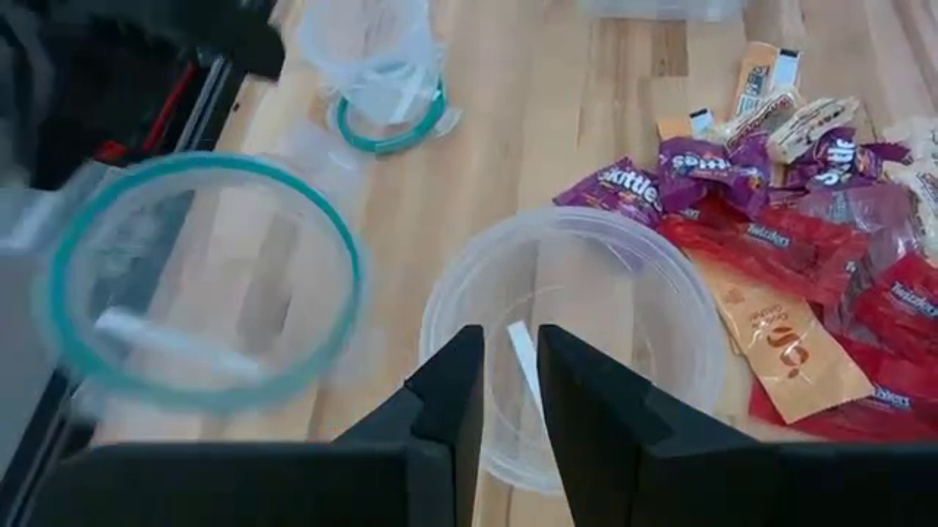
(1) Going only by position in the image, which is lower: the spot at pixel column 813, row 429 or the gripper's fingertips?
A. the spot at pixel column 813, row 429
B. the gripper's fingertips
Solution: A
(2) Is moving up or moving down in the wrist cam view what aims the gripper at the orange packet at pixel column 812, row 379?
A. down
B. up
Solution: A
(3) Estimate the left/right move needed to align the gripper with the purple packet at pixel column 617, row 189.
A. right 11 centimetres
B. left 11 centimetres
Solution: A
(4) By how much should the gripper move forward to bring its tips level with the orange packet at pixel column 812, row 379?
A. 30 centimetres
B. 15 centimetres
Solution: B
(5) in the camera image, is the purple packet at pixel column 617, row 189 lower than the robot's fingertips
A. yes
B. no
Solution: B
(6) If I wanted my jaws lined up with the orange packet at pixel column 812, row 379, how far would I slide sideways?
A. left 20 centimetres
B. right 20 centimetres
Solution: B
